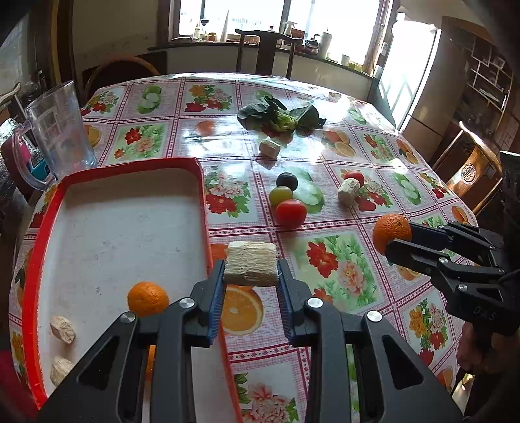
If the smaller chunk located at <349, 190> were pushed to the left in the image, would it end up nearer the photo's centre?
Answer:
yes
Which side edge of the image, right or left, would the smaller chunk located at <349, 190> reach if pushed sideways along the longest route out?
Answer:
left
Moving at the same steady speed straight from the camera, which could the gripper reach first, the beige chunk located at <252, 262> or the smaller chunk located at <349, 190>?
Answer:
the beige chunk
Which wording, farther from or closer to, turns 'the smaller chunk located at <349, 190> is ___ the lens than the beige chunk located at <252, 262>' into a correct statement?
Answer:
farther from
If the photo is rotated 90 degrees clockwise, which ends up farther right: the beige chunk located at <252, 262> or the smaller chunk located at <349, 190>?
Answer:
the smaller chunk
